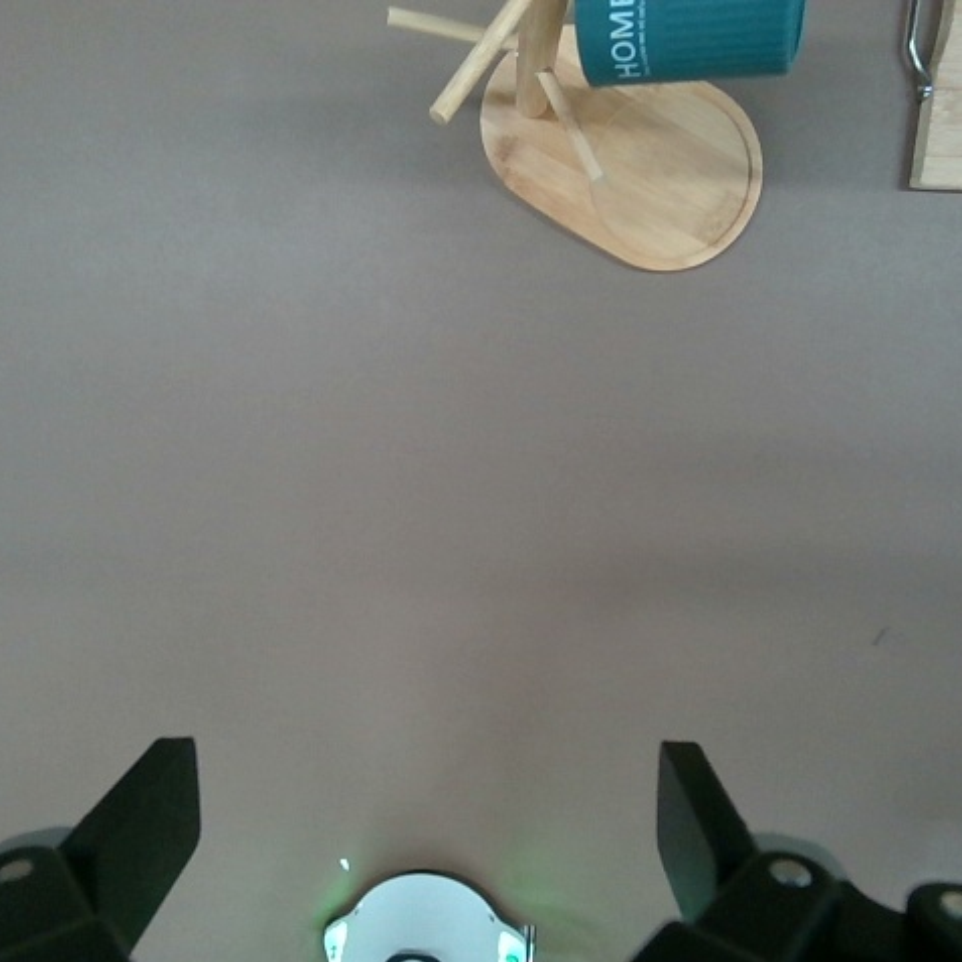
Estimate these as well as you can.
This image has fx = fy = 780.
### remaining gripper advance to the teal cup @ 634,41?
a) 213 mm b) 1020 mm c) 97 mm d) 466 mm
a

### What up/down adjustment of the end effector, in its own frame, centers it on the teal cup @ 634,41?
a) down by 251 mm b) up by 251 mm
b

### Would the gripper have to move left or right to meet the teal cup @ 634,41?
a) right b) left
a

